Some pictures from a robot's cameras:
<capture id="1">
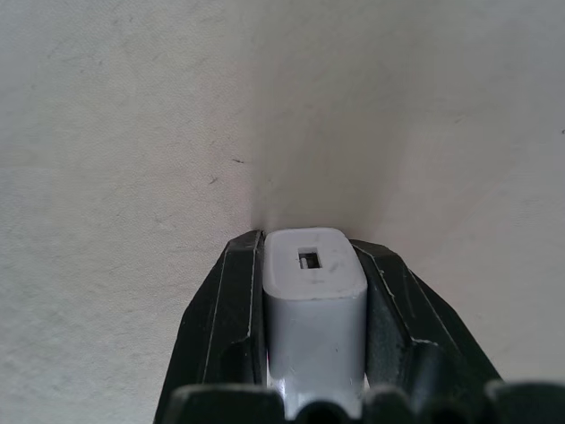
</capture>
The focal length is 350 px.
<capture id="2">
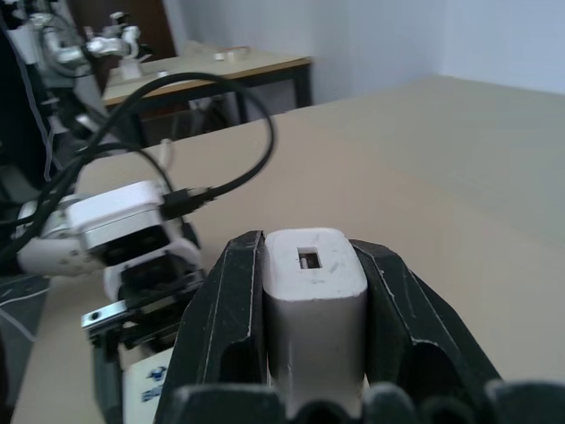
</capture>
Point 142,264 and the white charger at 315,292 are 183mm apart.
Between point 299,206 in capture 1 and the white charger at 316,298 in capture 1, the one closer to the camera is the white charger at 316,298 in capture 1.
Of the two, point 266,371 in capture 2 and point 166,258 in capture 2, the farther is point 166,258 in capture 2.
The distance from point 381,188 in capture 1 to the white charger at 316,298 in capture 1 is 39mm.
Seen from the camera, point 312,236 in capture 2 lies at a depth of 90mm.
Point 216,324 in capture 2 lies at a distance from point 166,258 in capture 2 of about 181mm.
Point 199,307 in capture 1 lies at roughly 67mm from the camera.
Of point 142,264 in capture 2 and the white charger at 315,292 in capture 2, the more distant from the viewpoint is point 142,264 in capture 2.
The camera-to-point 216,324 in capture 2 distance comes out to 60mm.
